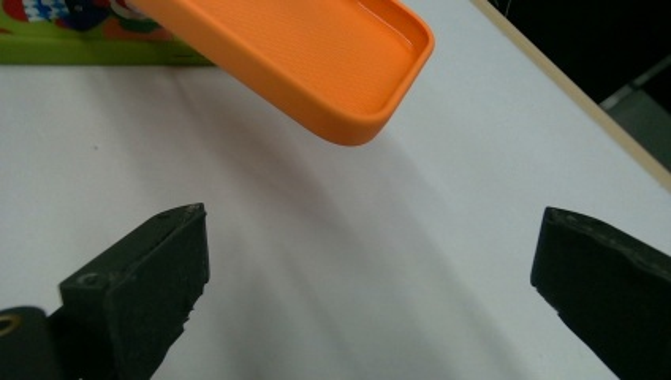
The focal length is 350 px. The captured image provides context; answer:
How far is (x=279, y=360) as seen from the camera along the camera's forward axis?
128mm

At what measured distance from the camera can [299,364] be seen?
0.130m

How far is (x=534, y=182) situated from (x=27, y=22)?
0.967 feet

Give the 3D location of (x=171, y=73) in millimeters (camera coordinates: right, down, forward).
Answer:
(-85, -61, 178)

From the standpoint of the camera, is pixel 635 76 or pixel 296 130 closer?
pixel 296 130

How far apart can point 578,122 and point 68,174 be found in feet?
1.212

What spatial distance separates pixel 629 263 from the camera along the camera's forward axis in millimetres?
64

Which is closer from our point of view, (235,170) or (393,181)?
(235,170)

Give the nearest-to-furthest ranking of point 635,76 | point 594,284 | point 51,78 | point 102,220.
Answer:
point 594,284
point 102,220
point 51,78
point 635,76

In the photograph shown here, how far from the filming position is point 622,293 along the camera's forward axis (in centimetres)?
6.6

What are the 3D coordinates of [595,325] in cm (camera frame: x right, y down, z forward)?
(5.4, 2.8, 7.1)

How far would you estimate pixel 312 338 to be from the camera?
13.6cm

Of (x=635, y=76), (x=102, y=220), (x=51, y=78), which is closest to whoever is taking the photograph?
(x=102, y=220)

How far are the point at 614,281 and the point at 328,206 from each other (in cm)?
11.9

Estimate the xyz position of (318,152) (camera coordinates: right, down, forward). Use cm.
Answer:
(-0.9, -2.0, 18.5)

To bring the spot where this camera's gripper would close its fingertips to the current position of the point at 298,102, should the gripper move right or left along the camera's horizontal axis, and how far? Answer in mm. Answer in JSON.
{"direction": "left", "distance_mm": 18}

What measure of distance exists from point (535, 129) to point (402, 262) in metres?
0.186

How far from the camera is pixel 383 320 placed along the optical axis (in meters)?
0.150

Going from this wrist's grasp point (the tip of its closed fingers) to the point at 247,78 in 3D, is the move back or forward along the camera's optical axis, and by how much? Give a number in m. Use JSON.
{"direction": "back", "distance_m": 0.025}

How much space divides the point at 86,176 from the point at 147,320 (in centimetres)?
10.6

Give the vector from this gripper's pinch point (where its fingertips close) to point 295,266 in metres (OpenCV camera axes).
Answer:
(-0.026, 0.027, 0.036)

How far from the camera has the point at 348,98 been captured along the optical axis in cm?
10.6

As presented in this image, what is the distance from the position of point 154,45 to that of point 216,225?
3.87 inches

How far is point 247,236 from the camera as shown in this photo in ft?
0.487

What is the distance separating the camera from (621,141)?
14.37 inches

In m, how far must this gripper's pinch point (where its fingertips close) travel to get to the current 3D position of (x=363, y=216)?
0.063

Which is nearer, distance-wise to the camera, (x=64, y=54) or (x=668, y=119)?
(x=64, y=54)
